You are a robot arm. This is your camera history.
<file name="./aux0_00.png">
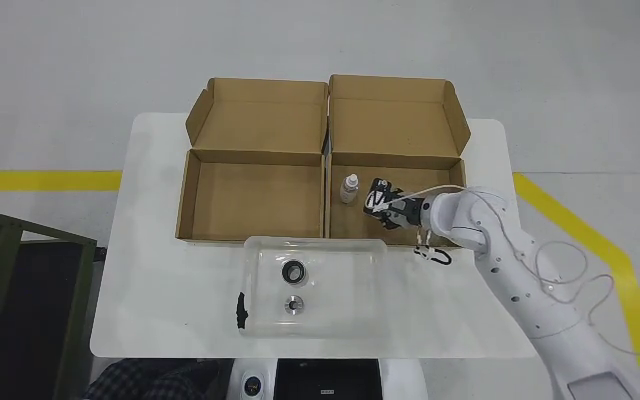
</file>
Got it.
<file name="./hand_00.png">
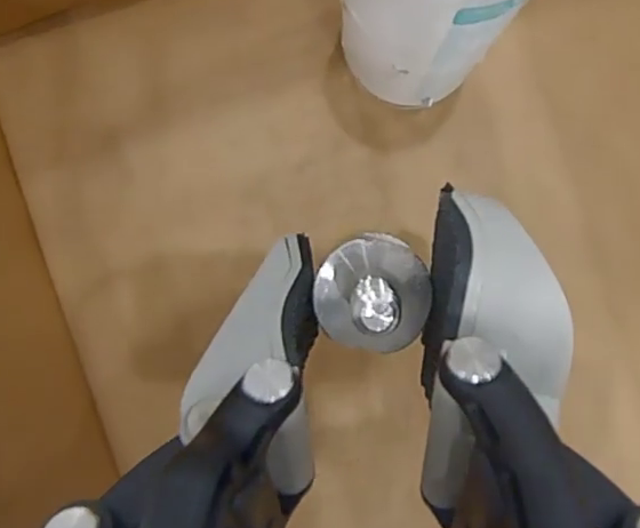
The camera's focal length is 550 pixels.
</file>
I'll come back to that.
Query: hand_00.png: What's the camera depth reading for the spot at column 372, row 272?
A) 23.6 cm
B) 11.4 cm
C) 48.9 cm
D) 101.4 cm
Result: B) 11.4 cm
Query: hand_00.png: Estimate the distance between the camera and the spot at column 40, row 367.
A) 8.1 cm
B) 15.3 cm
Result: B) 15.3 cm
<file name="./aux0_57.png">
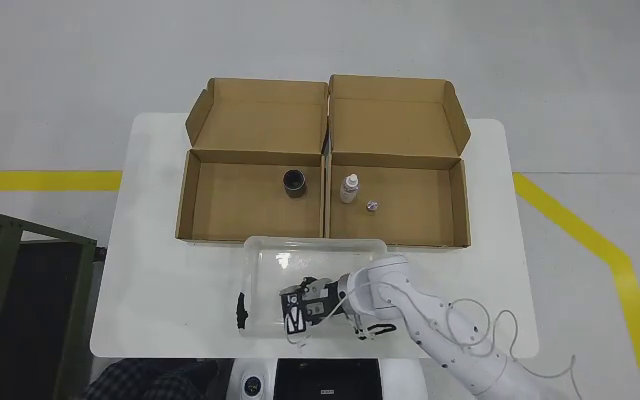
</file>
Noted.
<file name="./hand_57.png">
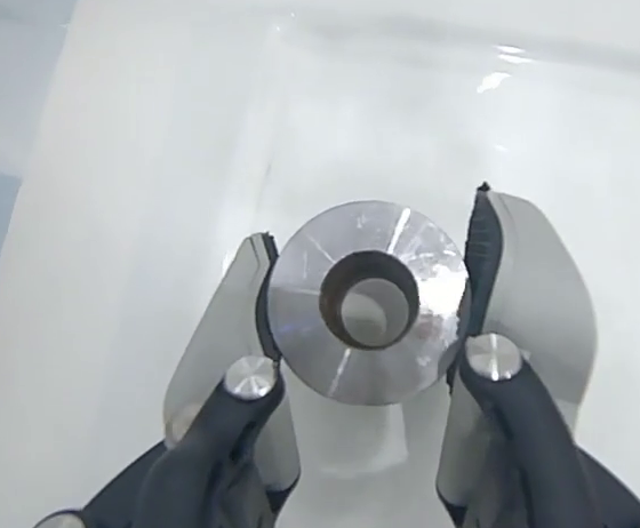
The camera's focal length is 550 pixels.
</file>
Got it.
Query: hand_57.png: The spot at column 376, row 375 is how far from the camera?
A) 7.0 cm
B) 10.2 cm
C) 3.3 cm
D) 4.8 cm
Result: B) 10.2 cm
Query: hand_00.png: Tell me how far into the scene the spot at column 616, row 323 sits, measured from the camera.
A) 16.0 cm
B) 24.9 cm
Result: A) 16.0 cm
